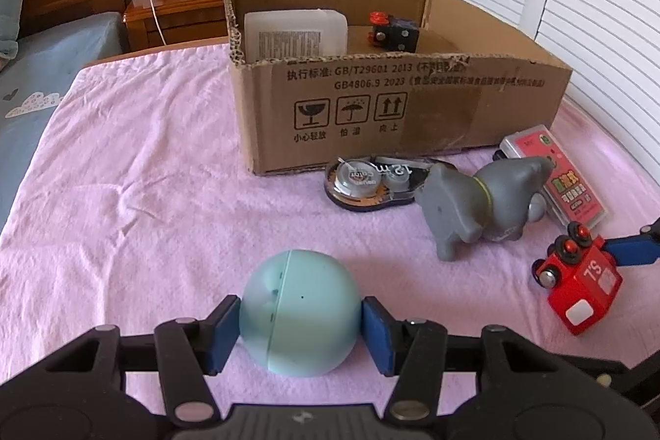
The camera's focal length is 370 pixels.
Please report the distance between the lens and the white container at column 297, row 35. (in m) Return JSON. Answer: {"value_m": 0.263}
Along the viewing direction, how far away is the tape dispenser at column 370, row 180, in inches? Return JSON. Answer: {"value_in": 8.2}
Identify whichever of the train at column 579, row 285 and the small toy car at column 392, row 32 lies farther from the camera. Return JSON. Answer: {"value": "small toy car"}
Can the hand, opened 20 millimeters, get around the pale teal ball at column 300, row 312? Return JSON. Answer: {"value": false}
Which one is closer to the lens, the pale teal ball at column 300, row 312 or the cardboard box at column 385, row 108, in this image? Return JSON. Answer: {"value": "pale teal ball"}
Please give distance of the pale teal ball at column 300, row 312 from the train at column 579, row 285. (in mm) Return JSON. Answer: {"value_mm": 140}
